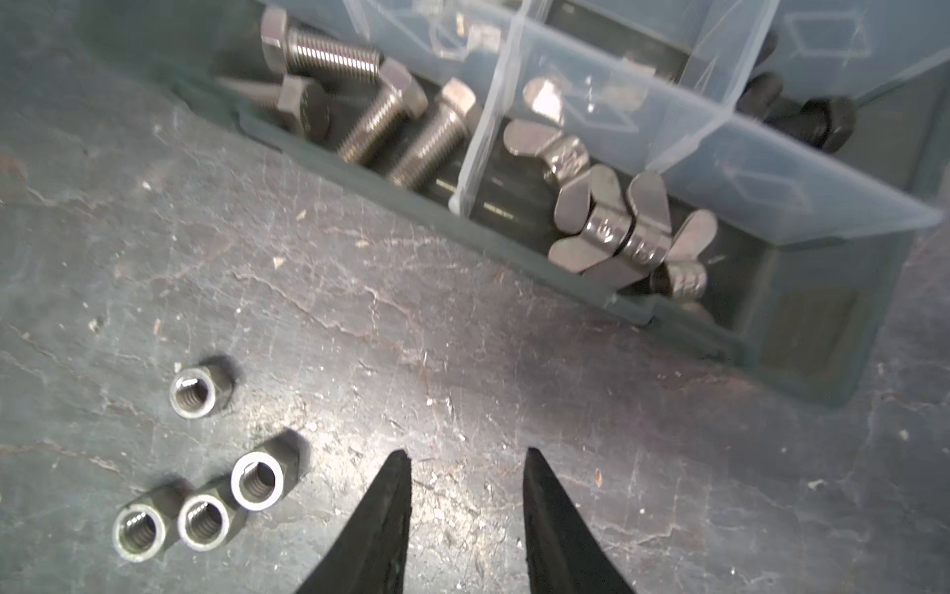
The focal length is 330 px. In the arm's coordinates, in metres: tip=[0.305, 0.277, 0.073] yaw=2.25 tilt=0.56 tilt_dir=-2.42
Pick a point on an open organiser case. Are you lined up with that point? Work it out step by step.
Open organiser case: pixel (823, 339)
Going straight down, the gripper lands at: (466, 410)
Error right in the image ≈ 0.130 m
Error up in the image ≈ 0.034 m
Image right, in the arm's axes = (cos(yaw), sin(yaw)) = (cos(2.25), sin(2.25)) = (-0.628, 0.778)
Image up, in the arm's axes = (-sin(yaw), cos(yaw)) = (-0.778, -0.628)
Move = error right × image right + error up × image up = 0.130 × (-0.628, 0.778) + 0.034 × (-0.778, -0.628) = (-0.108, 0.080) m
Goal = tip + move = (0.305, 0.277) + (-0.108, 0.080) = (0.197, 0.357) m
Length of the move = √((-0.108)² + 0.080²) = 0.134 m
Lined up (within 0.02 m)? 0.134 ≥ 0.02, so no
